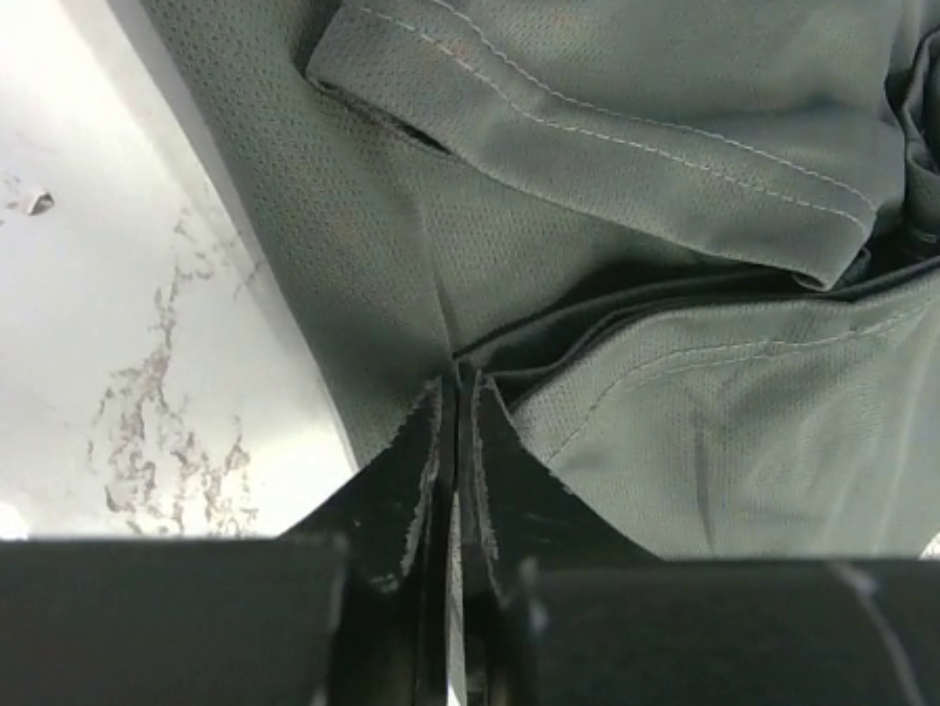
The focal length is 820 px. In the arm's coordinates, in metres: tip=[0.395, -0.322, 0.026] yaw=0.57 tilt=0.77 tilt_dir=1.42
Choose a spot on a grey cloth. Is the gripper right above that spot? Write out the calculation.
Grey cloth: pixel (572, 89)
Spot straight below the gripper: (436, 385)
Gap right in the picture ≈ 0.026 m
Gap up in the picture ≈ 0.053 m
Picture right, in the arm's axes = (cos(yaw), sin(yaw)) = (cos(0.57), sin(0.57)) = (0.842, 0.540)
Picture up, in the arm's axes = (-sin(yaw), cos(yaw)) = (-0.540, 0.842)
Move = gap right × picture right + gap up × picture up = 0.026 × (0.842, 0.540) + 0.053 × (-0.540, 0.842) = (-0.007, 0.059) m
Target = tip + move = (0.395, -0.322) + (-0.007, 0.059) = (0.388, -0.263) m
Length of the move = √((-0.007)² + 0.059²) = 0.059 m
Lined up (within 0.02 m)? 0.059 ≥ 0.02, so no
